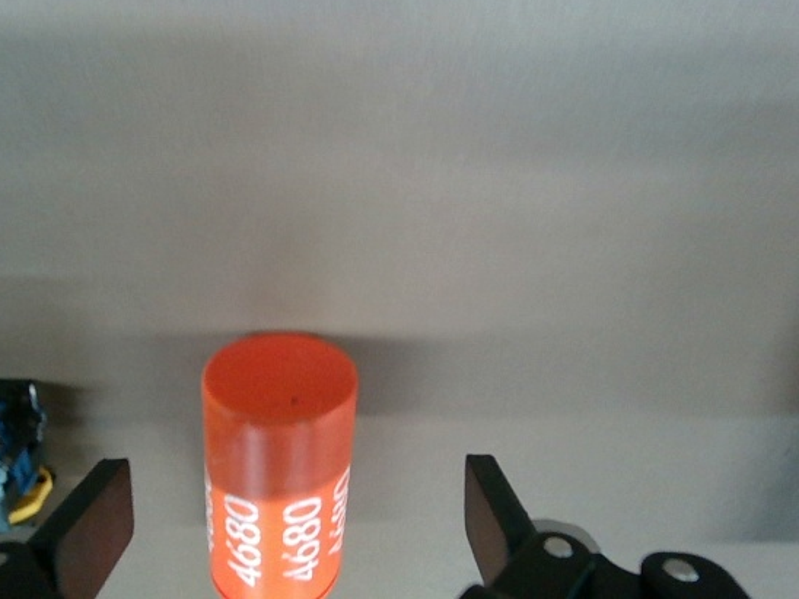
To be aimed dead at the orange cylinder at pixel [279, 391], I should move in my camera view up.
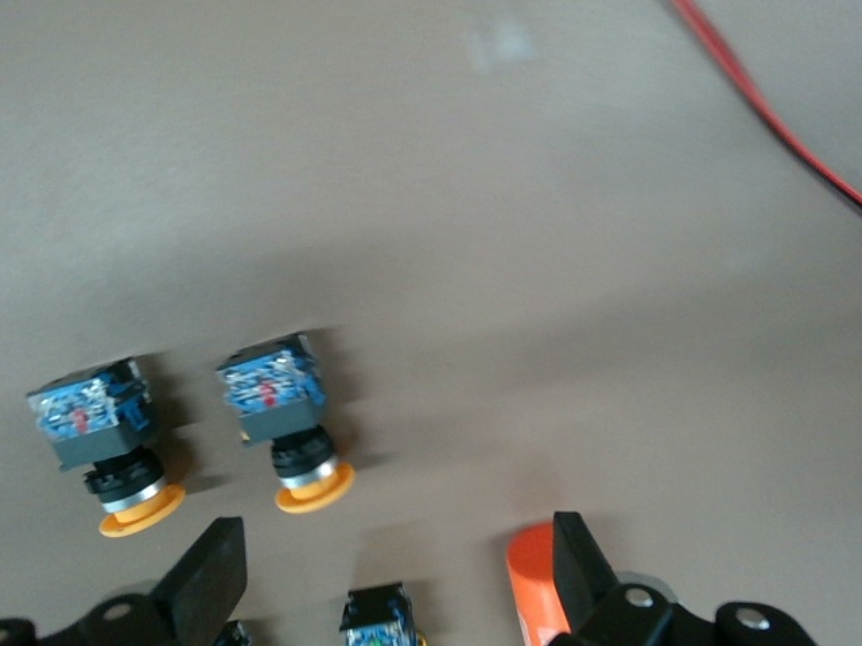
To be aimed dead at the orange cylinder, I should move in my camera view down.
